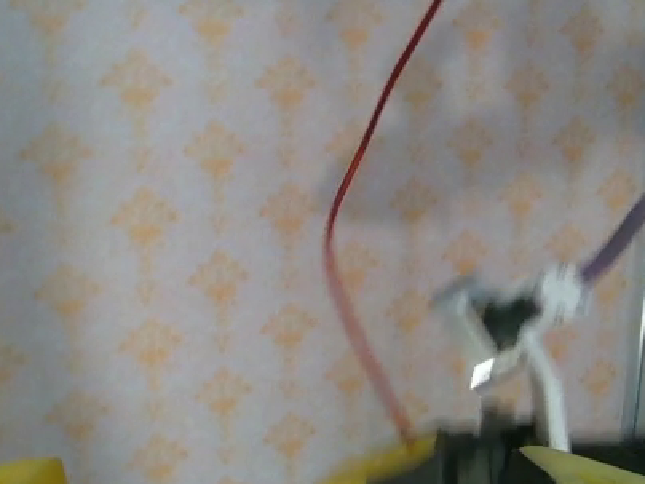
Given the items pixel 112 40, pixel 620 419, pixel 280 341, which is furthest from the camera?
pixel 620 419

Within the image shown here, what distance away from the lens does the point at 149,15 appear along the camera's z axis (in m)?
0.543

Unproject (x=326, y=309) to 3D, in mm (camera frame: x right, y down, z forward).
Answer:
(3, 71, 664)

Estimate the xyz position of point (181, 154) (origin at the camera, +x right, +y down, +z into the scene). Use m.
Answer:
(-0.131, -0.081, 0.575)

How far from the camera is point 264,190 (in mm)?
614

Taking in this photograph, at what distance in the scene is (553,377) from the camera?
23.9 centimetres

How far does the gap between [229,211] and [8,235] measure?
0.652 ft

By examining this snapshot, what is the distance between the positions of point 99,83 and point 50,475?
506mm

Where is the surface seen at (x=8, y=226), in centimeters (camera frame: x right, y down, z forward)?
(-27.1, -1.4, 52.5)

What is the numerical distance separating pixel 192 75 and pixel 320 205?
17.8 centimetres

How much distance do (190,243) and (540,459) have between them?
1.740ft

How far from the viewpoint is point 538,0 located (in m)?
0.700

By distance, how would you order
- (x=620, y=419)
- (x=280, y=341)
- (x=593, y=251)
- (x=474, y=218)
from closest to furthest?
(x=280, y=341), (x=474, y=218), (x=593, y=251), (x=620, y=419)

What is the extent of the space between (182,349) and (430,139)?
1.104ft

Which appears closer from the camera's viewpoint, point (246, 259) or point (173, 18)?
point (173, 18)

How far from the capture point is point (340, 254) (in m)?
0.659

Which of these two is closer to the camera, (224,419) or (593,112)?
(224,419)

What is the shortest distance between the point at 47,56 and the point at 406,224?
0.388 metres

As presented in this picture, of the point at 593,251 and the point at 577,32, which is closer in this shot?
the point at 577,32

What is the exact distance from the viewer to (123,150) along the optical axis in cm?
55.4

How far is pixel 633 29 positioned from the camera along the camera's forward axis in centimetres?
75.7

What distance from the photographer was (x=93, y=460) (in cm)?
59.0

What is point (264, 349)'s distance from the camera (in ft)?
2.109
